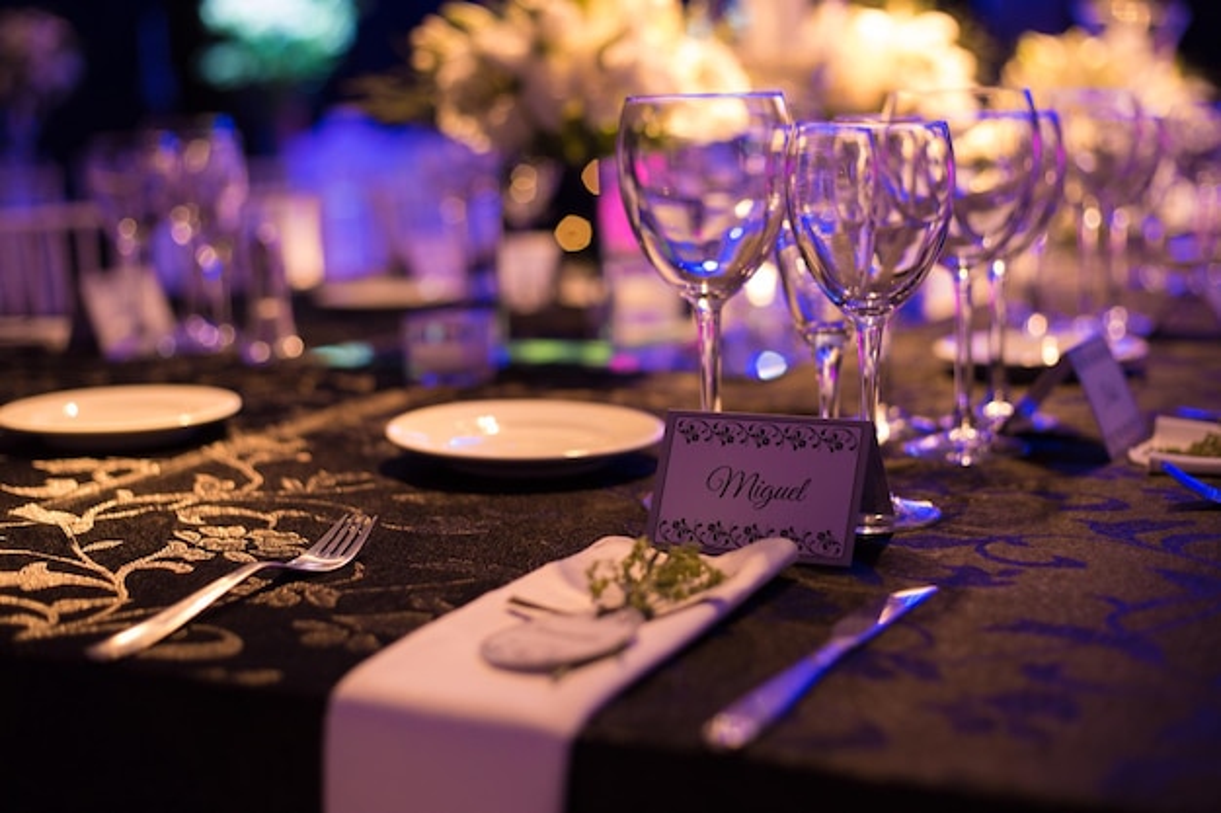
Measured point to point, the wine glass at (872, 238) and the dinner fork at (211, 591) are 13.3 inches apart.
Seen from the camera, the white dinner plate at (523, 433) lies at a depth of 50.4 inches.
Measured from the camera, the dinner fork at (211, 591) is 37.1 inches away.
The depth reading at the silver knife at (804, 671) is 33.5 inches.
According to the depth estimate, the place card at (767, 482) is 39.9 inches from the camera.
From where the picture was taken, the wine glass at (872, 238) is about 40.1 inches away.
